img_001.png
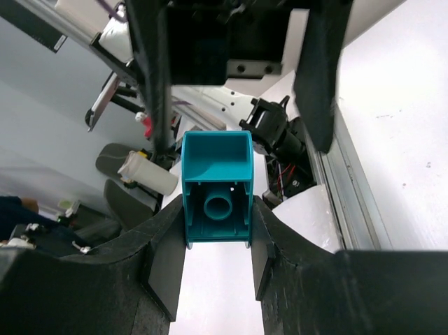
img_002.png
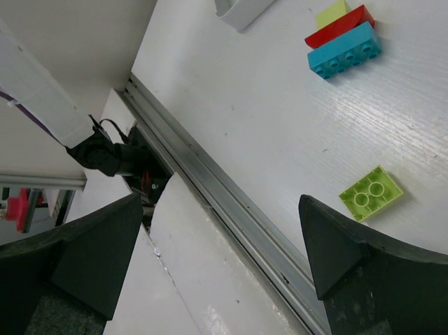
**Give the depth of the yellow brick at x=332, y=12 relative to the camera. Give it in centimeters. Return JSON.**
{"value_cm": 27.9}

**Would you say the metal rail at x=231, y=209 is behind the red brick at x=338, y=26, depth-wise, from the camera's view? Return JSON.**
{"value": true}

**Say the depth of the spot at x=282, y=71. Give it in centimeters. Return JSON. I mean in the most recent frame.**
{"value_cm": 35.3}

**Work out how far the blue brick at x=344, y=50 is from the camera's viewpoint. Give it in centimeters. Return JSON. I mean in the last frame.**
{"value_cm": 26.5}

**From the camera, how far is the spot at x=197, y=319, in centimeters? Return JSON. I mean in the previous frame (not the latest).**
{"value_cm": 56.4}

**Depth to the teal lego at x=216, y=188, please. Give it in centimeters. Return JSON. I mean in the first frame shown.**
{"value_cm": 12.9}

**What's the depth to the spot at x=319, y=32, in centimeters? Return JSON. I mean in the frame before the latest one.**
{"value_cm": 14.3}

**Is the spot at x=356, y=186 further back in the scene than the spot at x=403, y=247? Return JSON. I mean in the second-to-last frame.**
{"value": true}

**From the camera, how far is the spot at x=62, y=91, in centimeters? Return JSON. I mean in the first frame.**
{"value_cm": 244.4}

